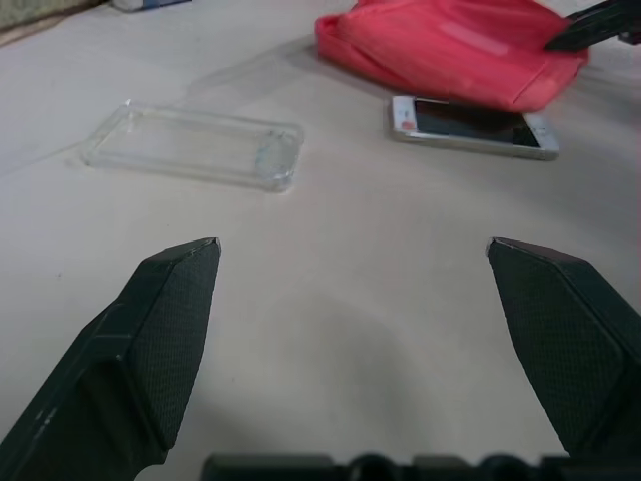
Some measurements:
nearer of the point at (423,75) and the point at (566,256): the point at (566,256)
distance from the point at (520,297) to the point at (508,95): 25.1 centimeters
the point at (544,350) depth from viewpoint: 7.6 centimeters
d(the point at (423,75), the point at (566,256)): 26.0 centimeters
